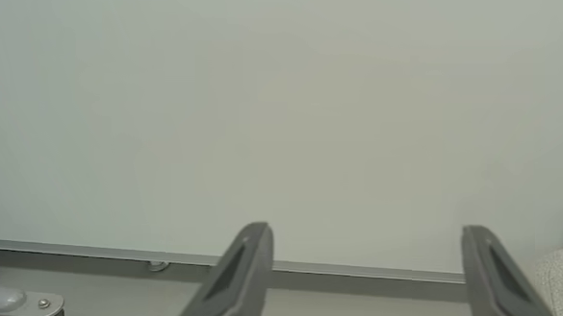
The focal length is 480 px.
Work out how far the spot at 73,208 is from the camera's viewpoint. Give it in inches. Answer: Roughly 29.5 inches from the viewpoint.
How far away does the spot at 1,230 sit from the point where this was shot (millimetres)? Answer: Its depth is about 800 millimetres.
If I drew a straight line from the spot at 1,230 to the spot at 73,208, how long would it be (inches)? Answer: Just about 5.8 inches.
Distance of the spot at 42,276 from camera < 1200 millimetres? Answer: Yes
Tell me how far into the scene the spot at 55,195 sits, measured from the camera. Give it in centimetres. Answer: I'd estimate 74.2 centimetres.
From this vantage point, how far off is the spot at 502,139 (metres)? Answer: Looks like 0.552 metres.
